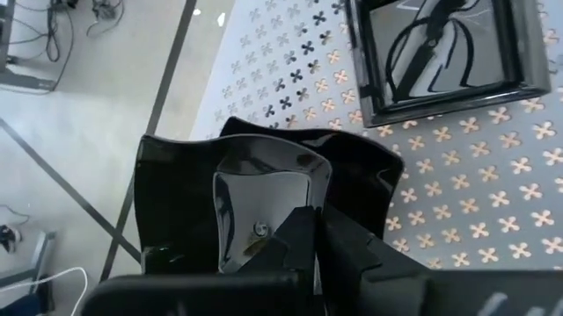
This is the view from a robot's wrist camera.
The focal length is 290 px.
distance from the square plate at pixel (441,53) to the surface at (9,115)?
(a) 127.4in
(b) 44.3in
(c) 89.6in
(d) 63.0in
a
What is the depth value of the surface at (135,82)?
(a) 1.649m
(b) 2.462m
a
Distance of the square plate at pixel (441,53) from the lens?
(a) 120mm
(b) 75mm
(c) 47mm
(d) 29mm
a
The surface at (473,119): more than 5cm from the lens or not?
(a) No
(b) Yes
b
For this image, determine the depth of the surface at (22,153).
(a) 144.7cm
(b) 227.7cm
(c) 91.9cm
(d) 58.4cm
b
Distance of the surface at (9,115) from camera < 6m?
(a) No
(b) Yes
b
